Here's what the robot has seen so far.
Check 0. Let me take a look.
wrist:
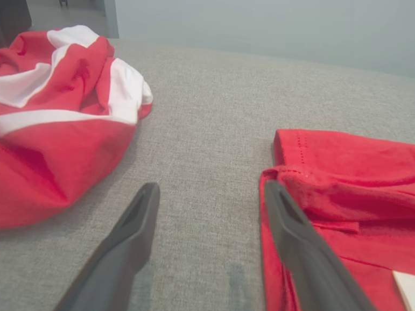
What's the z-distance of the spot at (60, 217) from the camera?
Maybe 15 cm.
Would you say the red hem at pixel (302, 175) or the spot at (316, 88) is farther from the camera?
The spot at (316, 88), it's more distant.
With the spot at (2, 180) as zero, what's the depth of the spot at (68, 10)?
The spot at (68, 10) sits 181 cm further back.
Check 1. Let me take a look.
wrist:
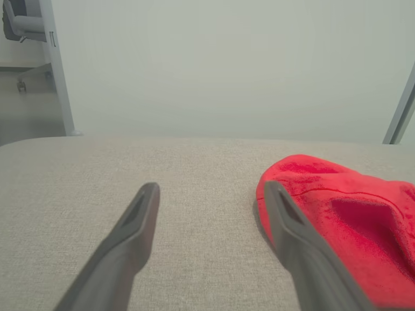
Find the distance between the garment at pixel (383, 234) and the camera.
I'd say 20 cm.
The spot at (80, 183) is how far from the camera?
32 cm from the camera.
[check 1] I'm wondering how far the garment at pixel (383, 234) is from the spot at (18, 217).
Best guess: 34 cm.
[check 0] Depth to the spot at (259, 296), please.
It's 13 cm away.
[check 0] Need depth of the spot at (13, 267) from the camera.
Looks like 13 cm.
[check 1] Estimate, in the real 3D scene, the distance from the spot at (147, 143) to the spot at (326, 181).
It comes to 29 cm.
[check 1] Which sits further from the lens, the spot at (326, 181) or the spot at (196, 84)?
The spot at (196, 84) is the more distant one.
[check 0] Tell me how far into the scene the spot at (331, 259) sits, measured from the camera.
I'd estimate 7 cm.
